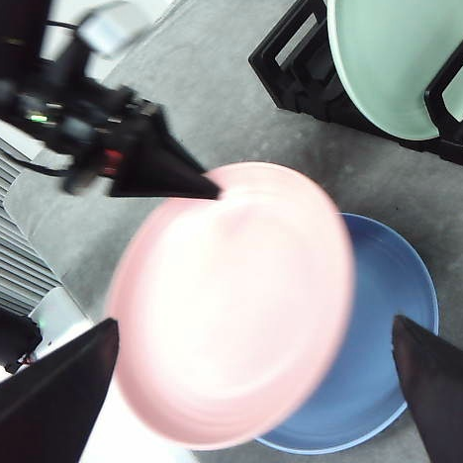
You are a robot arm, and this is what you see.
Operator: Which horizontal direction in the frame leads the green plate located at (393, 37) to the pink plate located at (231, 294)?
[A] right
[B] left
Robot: B
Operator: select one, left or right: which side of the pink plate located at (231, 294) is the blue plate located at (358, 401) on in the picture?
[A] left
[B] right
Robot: B
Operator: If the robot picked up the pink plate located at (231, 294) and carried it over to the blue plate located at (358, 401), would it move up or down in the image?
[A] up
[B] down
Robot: B
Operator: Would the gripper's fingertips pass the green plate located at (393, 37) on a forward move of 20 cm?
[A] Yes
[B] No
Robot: B
